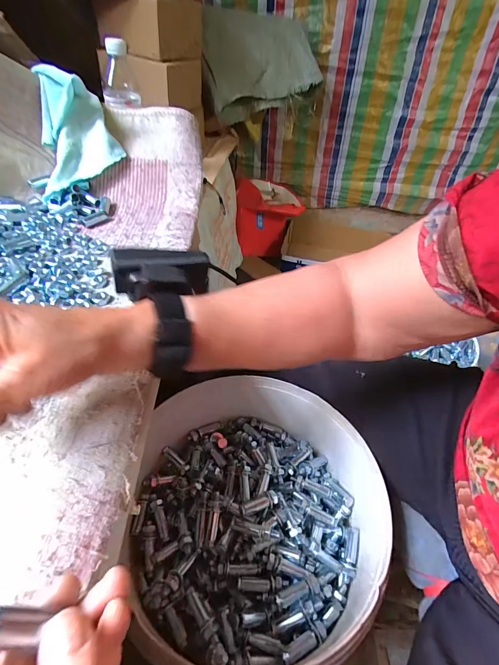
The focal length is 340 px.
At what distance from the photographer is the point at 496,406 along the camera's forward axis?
10.04 inches

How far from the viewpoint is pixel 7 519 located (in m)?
0.206

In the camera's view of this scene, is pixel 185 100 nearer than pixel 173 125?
No

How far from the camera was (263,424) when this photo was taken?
0.530 metres

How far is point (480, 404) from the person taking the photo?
11.01 inches

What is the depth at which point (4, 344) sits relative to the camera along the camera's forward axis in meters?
0.181

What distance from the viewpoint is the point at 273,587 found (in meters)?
0.378

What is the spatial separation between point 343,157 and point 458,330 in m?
1.212

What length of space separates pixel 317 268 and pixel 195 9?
0.699 metres

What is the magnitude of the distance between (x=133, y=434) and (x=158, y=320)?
96 mm

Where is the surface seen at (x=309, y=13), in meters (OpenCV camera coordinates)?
(0.179, -0.946, 1.002)

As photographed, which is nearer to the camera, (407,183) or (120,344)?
(120,344)

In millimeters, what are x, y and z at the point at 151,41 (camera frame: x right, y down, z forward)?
(-197, -583, 677)

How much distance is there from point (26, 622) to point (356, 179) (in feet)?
4.900

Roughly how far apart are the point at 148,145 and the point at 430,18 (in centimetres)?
116.9

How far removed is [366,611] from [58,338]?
338mm

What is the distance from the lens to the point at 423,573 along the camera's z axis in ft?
1.197

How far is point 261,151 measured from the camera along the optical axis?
1242mm

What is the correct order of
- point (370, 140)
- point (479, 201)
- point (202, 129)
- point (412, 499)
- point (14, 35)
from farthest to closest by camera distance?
point (370, 140)
point (202, 129)
point (14, 35)
point (412, 499)
point (479, 201)

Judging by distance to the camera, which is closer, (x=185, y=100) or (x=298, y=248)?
(x=185, y=100)

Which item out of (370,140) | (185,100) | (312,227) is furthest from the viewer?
(312,227)

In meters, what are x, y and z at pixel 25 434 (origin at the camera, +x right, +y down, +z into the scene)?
(-0.165, 0.075, 0.248)

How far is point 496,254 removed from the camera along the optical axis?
0.192 m
